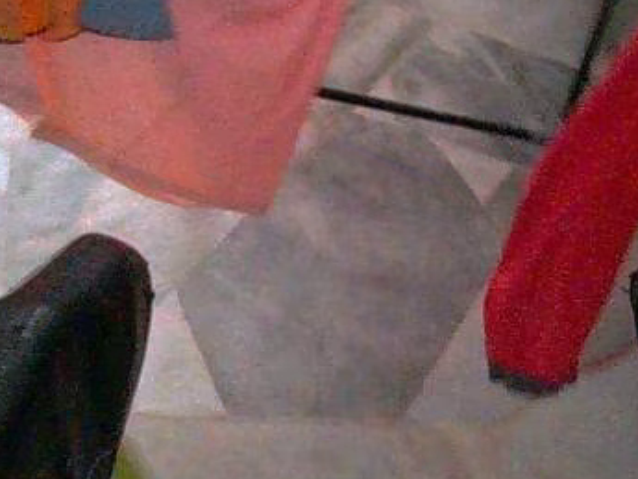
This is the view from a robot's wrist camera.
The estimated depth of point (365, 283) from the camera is 90.6 centimeters.
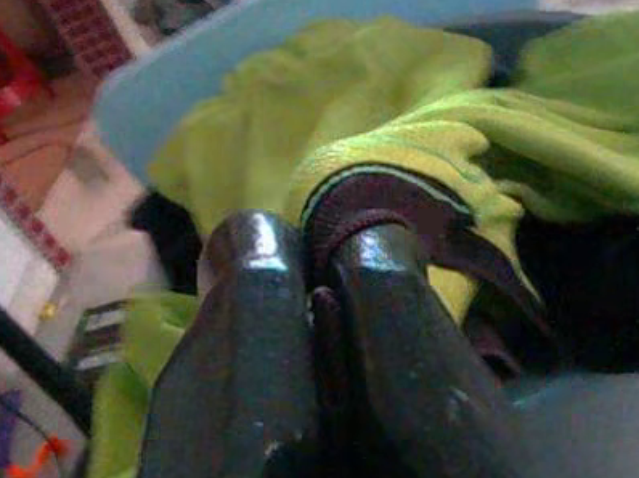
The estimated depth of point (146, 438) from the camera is 6.3 centimeters.
